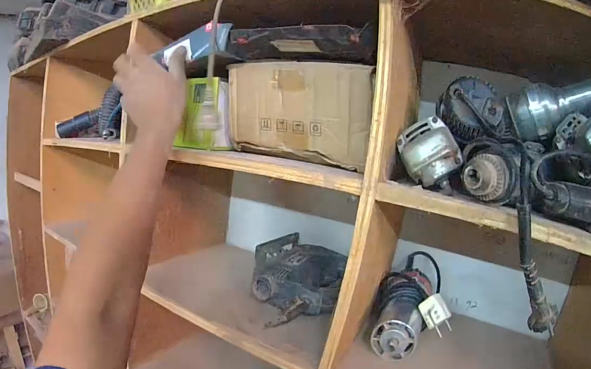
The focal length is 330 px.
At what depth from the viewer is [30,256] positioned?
899mm

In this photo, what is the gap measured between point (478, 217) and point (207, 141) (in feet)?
1.300

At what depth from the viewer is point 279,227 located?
714 millimetres

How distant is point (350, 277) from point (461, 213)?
0.133m

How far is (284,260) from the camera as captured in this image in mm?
532

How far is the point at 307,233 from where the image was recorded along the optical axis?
68.7 cm

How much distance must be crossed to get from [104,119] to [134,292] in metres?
0.515

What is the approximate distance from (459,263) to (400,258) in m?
0.122

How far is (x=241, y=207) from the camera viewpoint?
2.468ft

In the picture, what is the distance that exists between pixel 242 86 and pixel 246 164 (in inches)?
5.83

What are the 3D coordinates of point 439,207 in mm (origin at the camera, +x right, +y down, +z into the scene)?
(137, 17, 292)

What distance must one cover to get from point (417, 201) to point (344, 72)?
7.30 inches

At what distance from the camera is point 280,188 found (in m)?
0.715

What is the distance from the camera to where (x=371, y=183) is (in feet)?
1.056

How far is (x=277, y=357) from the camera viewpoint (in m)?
0.386

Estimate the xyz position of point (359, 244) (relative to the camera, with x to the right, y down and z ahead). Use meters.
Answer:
(0.066, 0.059, 0.331)

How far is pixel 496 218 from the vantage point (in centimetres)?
26.6

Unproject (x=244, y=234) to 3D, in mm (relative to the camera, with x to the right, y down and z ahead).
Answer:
(-115, 113, 740)
